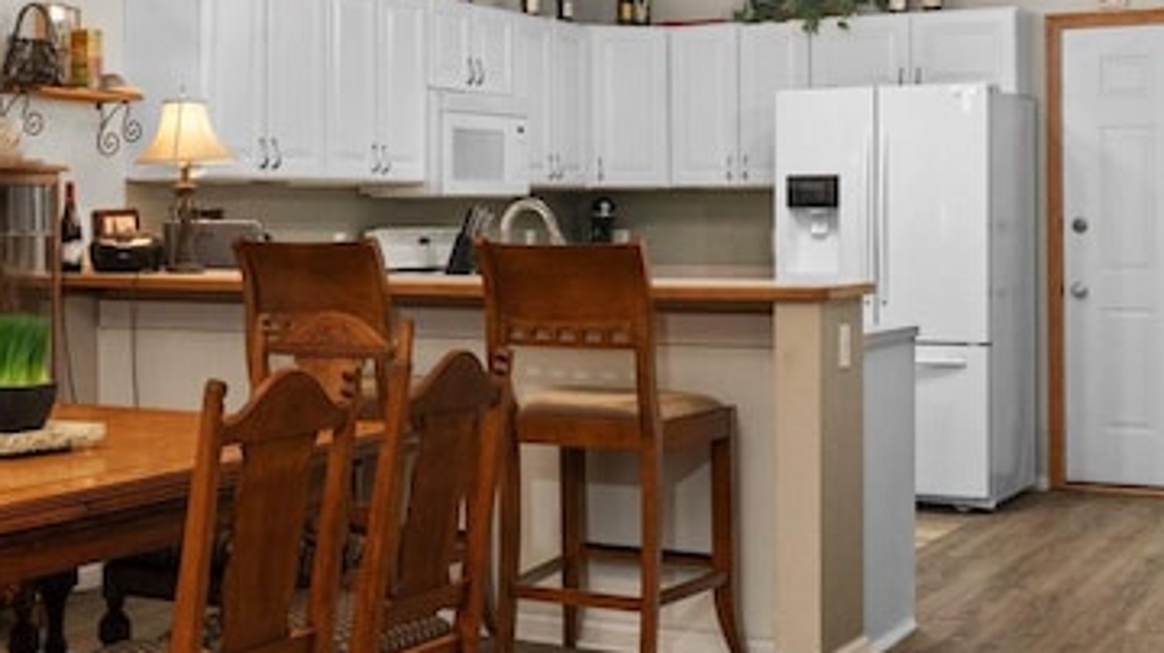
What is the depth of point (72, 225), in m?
6.086
